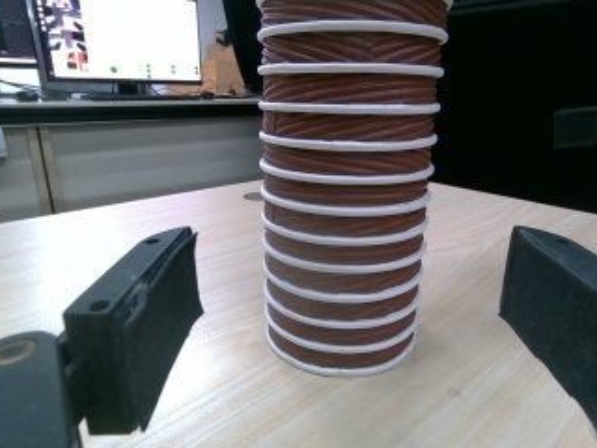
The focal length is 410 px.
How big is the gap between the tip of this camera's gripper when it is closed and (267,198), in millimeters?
91

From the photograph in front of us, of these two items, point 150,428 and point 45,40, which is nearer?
point 150,428

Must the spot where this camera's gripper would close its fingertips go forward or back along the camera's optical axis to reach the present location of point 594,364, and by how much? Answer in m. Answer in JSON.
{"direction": "back", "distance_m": 0.044}

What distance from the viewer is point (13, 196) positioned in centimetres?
128.0

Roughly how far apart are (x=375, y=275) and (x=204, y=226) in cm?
27.5

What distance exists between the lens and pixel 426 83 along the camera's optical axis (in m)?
0.173

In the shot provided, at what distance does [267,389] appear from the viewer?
0.637 ft

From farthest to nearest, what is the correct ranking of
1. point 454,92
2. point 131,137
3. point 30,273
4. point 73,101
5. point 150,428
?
point 131,137 → point 73,101 → point 454,92 → point 30,273 → point 150,428

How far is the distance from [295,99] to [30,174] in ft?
4.618

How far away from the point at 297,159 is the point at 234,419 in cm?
11.7

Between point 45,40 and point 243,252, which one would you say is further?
point 45,40

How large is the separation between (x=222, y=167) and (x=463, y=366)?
1.611 m

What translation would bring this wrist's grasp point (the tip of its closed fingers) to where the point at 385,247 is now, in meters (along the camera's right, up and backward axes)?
(0.027, -0.003, -0.071)

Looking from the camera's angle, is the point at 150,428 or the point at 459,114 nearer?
the point at 150,428

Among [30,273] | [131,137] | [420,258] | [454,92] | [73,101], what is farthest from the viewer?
[131,137]

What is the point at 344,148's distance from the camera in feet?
0.541

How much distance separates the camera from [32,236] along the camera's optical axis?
1.298 feet

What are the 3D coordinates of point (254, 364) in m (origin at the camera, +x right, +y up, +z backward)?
(-0.023, -0.073, -0.211)

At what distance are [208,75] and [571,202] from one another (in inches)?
74.71

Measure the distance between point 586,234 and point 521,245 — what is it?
39.3 cm

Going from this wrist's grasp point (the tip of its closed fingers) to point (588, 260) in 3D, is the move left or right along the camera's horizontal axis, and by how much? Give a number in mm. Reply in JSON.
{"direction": "right", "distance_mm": 44}

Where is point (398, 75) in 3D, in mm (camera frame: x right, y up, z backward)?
(40, 60, -162)

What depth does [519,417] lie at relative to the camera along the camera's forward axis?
6.88 inches

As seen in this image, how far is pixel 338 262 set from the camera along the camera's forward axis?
7.18 inches

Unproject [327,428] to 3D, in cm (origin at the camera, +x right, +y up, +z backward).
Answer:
(1.2, -8.7, -17.1)

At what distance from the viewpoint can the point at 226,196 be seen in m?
0.542

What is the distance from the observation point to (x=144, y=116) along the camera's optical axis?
4.562 feet
